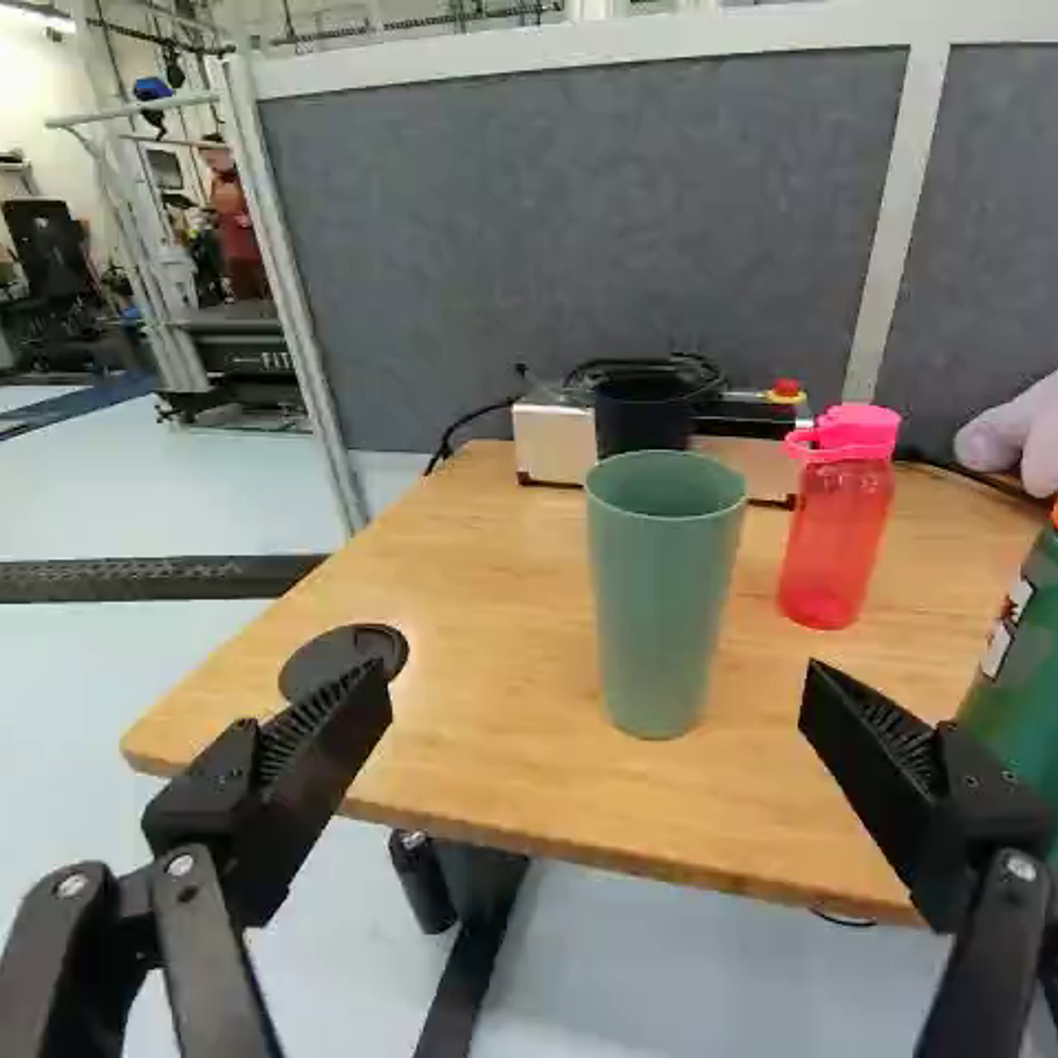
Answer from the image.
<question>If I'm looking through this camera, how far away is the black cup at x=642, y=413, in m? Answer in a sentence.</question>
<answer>The black cup at x=642, y=413 sits 0.418 m from the camera.</answer>
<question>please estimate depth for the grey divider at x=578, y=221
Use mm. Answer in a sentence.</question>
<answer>The grey divider at x=578, y=221 appears at a camera distance of 693 mm.</answer>
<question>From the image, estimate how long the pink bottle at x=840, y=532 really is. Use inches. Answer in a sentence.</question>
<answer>Based on the photo, the length of the pink bottle at x=840, y=532 is estimated at 7.0 in.</answer>
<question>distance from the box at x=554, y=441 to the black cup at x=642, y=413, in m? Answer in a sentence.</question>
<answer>Taking depth into account, the box at x=554, y=441 and the black cup at x=642, y=413 are 0.245 m apart.</answer>
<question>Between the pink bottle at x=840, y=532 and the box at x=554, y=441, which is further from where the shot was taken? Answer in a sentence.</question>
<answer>Between the box at x=554, y=441 and the pink bottle at x=840, y=532, the one lying at greater depth is the box.</answer>
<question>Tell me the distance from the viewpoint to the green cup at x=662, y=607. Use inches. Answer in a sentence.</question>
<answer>In this image, the depth of the green cup at x=662, y=607 is roughly 10.9 in.</answer>
